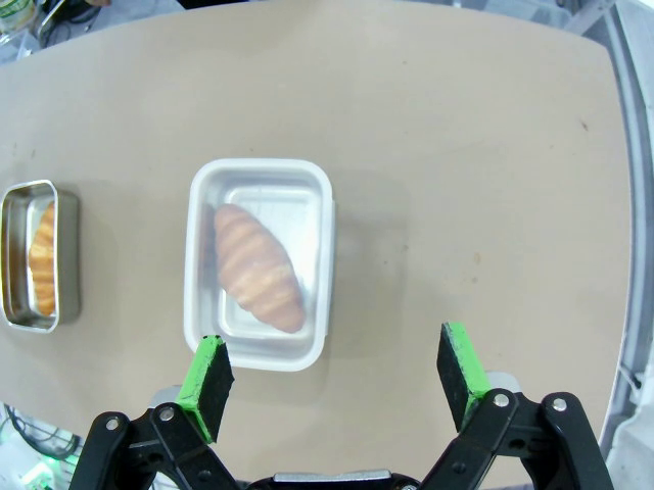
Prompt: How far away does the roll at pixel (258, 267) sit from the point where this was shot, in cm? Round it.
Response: 35

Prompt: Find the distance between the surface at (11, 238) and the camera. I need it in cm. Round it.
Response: 37

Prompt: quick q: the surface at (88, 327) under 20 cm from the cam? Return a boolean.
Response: False

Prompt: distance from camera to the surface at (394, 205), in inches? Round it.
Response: 15

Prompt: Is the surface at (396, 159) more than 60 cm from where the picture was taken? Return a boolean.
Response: False

